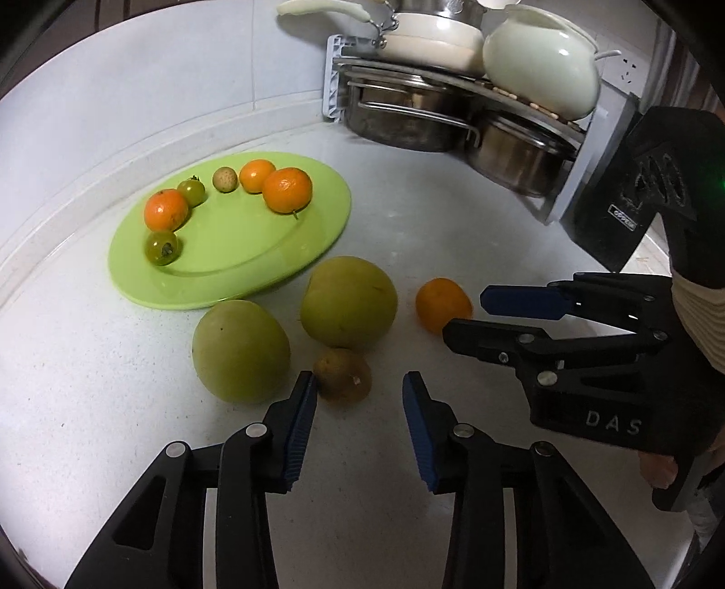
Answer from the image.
Could you work out the distance between the spot at pixel (385, 290) and the biggest near (287, 189)? Tell me briefly.

Best guess: 4.9 inches.

Could you work out the distance between the small brown kiwi-like fruit near (342, 374) and the pot rack near (507, 97)? Tell me briefly.

Best guess: 12.8 inches.

Could you work out the distance between the white counter near (453, 236) and the lime-green plate near (254, 267)? Tell me briefly.

Best guess: 6.6 inches.

Could you work out the distance between the spot at pixel (346, 543) and the spot at pixel (562, 179)? Tell me briefly.

Best guess: 18.2 inches.

Could you work out the distance between the spot at pixel (436, 318) and the spot at pixel (174, 178)? Tell me briefly.

Best guess: 11.7 inches.

